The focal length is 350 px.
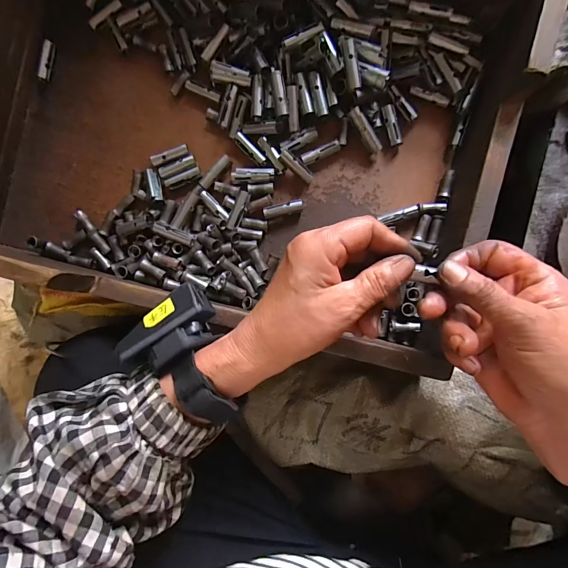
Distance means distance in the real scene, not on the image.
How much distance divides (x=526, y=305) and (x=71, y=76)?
0.439 metres

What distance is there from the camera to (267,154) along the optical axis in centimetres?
32.9

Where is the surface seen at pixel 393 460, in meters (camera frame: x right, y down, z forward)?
(0.103, 0.168, 0.333)

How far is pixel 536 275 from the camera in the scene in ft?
0.733

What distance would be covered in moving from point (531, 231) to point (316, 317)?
0.216 metres

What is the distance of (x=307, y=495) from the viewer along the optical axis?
0.507m

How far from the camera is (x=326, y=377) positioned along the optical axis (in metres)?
0.338

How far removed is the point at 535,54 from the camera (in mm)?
253

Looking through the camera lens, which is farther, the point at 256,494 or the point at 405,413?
the point at 256,494

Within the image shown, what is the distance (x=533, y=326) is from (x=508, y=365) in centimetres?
3.2

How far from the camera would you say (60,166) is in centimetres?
34.5

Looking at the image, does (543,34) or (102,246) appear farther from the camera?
(102,246)

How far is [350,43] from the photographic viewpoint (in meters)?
0.294

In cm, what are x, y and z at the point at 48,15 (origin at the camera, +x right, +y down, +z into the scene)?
(-22.7, -25.8, 33.1)

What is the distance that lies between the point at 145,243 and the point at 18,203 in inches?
6.02

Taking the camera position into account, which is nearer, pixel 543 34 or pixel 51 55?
pixel 543 34

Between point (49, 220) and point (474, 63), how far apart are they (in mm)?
431

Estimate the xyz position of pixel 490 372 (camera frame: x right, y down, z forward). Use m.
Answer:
(0.135, 0.058, 0.234)

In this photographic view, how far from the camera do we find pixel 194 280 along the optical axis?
1.019ft

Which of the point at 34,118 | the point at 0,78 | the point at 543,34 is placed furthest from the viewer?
the point at 34,118

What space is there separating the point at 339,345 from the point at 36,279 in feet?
0.787

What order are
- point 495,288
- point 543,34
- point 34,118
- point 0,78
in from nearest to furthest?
1. point 495,288
2. point 543,34
3. point 0,78
4. point 34,118

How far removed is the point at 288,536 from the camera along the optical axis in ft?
1.120
